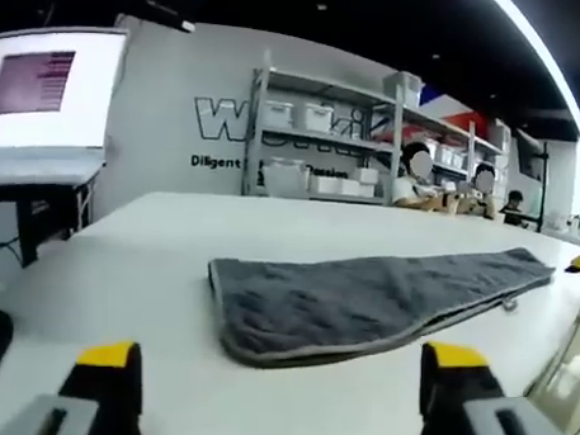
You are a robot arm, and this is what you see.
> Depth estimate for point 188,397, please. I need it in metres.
0.126 m
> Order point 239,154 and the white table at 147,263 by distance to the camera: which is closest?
the white table at 147,263
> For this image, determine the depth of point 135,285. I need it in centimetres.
25.5 cm
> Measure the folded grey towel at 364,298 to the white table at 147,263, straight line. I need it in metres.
0.281 m
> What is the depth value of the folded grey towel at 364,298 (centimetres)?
25.8 cm
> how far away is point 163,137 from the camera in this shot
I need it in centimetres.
242.5 cm
